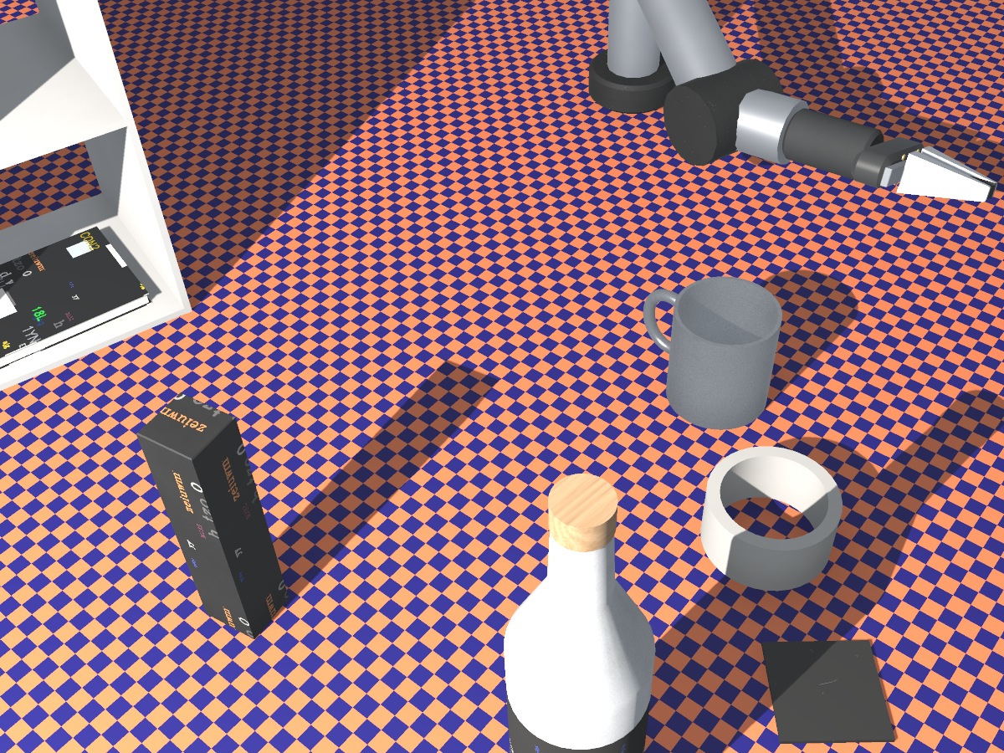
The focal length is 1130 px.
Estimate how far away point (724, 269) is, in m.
1.06
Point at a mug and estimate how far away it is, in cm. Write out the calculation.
Location: (713, 369)
Endpoints: (704, 278), (739, 426)
Size in pixels = √((739 − 704)² + (426 − 278)²) = 152 px
Actual size ≈ 12.3 cm
Distance from the camera = focal length × actual size ÷ size in pixels = 1130 × 12.3 ÷ 152 = 91.4 cm
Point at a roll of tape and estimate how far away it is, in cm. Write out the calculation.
Location: (777, 484)
Endpoints: (749, 586), (788, 449)
Size in pixels = √((788 − 749)² + (586 − 449)²) = 142 px
Actual size ≈ 10.6 cm
Distance from the camera = focal length × actual size ÷ size in pixels = 1130 × 10.6 ÷ 142 = 84.4 cm
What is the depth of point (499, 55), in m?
1.35
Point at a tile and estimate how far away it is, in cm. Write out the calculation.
Location: (826, 692)
Endpoints: (771, 693), (882, 690)
Size in pixels = √((882 − 771)² + (693 − 690)²) = 111 px
Actual size ≈ 7.3 cm
Distance from the camera = focal length × actual size ÷ size in pixels = 1130 × 7.3 ÷ 111 = 74.3 cm
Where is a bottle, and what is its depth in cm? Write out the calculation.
Location: (579, 637)
Endpoints: (514, 613), (642, 613)
Size in pixels = 642 − 514 = 128 px
Actual size ≈ 6.2 cm
Distance from the camera = focal length × actual size ÷ size in pixels = 1130 × 6.2 ÷ 128 = 54.7 cm
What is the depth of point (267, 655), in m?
0.78
